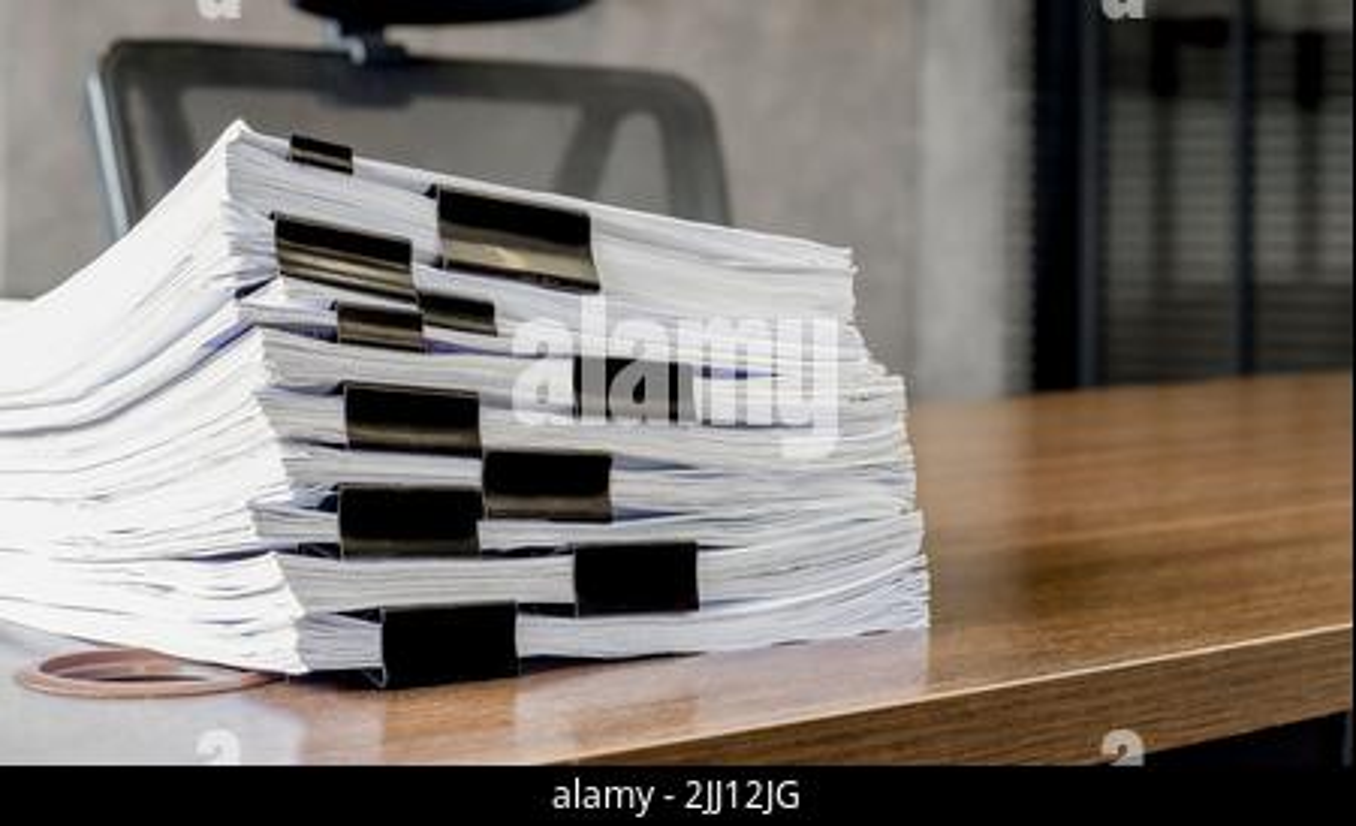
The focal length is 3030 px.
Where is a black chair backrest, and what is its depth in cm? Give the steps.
Pixel: (411, 119)
Edge pixels: (91, 100), (718, 143)
Apparent span = sqrt((718 - 91)^2 + (143 - 100)^2) = 628 px
Real span: about 42.2 cm
Distance = focal length * real span / apparent span = 3030 * 42.2 / 628 = 203.6 cm
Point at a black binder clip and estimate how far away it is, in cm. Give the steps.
Pixel: (516, 239)
Edge pixels: (438, 215), (595, 266)
Apparent span = sqrt((595 - 438)^2 + (266 - 215)^2) = 165 px
Real span: about 5.4 cm
Distance = focal length * real span / apparent span = 3030 * 5.4 / 165 = 99.2 cm
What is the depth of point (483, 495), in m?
0.988
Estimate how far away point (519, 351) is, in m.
0.997
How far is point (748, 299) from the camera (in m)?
1.038
